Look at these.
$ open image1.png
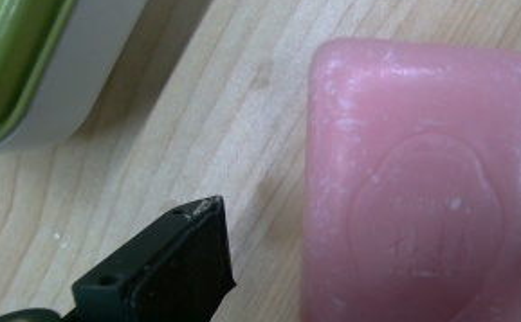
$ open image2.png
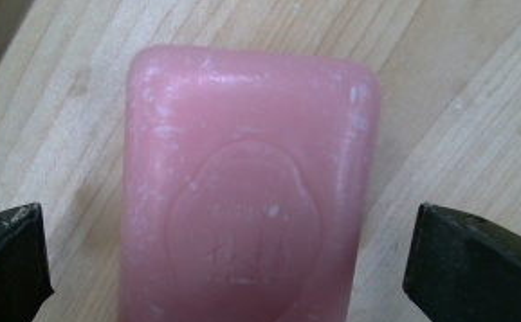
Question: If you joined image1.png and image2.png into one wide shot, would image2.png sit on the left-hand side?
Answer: no

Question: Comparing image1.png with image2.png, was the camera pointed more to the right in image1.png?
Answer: no

